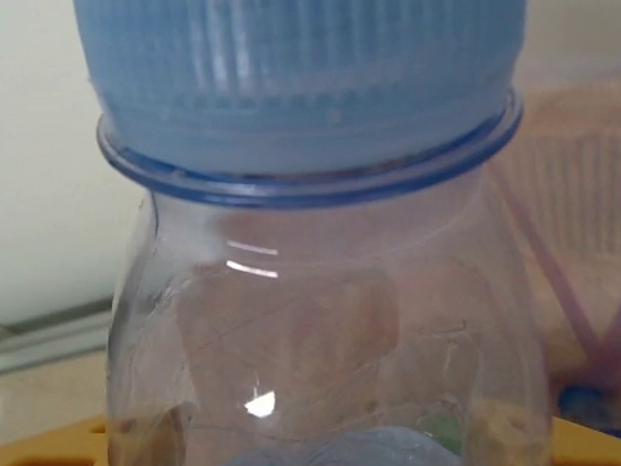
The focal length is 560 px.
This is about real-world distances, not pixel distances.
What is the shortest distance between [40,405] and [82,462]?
0.621 meters

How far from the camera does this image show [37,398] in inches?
24.34

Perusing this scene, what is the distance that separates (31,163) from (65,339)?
235mm

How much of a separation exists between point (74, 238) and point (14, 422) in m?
0.211

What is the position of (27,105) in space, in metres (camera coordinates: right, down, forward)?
(-0.227, -0.102, 0.447)

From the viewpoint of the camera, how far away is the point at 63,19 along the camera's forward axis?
1.249 ft

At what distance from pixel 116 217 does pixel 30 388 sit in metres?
0.226

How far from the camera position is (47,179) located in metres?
0.528

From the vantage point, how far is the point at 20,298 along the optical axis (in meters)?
0.729

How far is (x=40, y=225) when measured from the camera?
59.2 cm

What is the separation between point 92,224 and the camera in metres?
0.593

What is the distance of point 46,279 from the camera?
2.267 feet

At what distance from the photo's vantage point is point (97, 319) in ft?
2.125

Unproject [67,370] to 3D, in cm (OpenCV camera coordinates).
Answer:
(-26.8, 15.2, 62.0)

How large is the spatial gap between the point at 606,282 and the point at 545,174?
8.7cm

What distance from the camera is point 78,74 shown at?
0.422 m

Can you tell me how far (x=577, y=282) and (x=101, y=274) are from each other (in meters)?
0.566

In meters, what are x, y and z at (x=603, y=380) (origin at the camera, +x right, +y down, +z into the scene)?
(0.189, 0.095, 0.356)
